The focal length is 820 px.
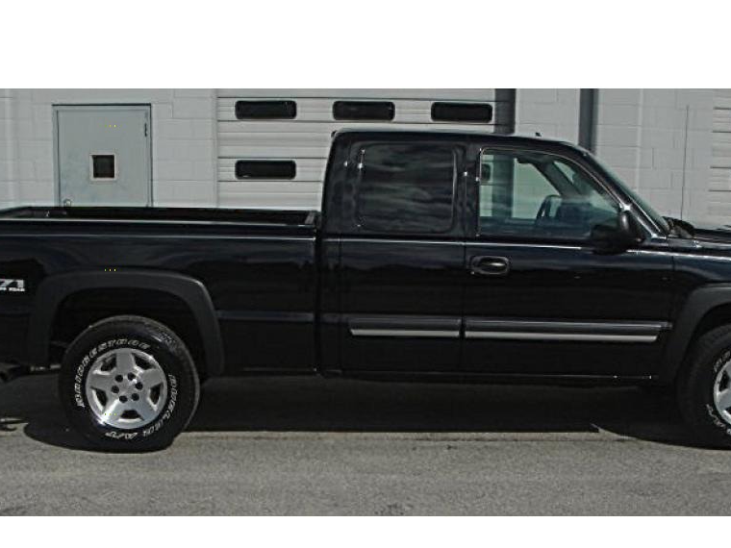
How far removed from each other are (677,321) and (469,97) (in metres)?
4.90

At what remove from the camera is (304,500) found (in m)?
4.26

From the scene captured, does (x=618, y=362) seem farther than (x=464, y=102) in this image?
No

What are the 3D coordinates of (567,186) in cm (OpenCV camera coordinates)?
(126, -55, 506)

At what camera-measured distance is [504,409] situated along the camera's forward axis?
5.88 metres

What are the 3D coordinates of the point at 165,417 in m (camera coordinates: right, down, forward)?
(-1.20, 0.87, 4.97)

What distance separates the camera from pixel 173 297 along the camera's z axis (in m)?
4.98

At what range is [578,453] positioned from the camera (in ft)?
16.3

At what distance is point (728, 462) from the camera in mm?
4760

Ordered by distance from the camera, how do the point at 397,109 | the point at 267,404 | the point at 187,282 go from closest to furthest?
the point at 187,282, the point at 267,404, the point at 397,109

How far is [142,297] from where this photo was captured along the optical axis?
5033mm

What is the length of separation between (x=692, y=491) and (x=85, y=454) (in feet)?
11.6

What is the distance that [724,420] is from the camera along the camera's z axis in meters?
4.92

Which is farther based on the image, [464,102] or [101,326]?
[464,102]

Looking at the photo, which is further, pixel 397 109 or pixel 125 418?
pixel 397 109

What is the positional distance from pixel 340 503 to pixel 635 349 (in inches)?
80.2

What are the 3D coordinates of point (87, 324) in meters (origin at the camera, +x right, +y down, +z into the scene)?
(-1.73, 0.32, 5.18)

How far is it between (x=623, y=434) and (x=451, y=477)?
143 cm

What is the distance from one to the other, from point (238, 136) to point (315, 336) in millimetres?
4942

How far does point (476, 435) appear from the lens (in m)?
5.31

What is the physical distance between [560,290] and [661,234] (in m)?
0.73

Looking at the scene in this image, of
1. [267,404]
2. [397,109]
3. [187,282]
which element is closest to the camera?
[187,282]

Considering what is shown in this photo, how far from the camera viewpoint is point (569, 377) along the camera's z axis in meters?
5.01
